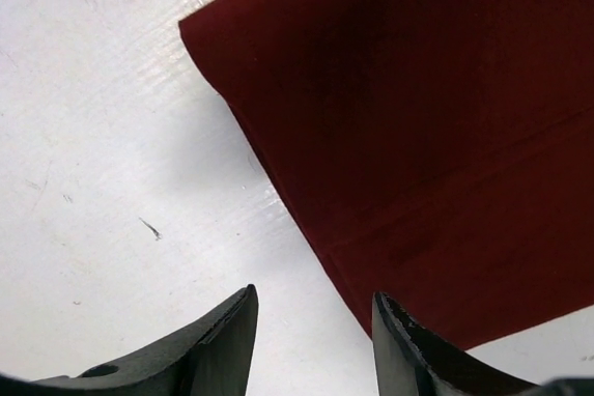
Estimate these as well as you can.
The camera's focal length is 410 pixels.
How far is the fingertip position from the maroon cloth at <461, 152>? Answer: 9.7cm.
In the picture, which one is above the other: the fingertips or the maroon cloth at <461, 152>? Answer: The maroon cloth at <461, 152>.
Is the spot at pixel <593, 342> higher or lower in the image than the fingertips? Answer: Lower.
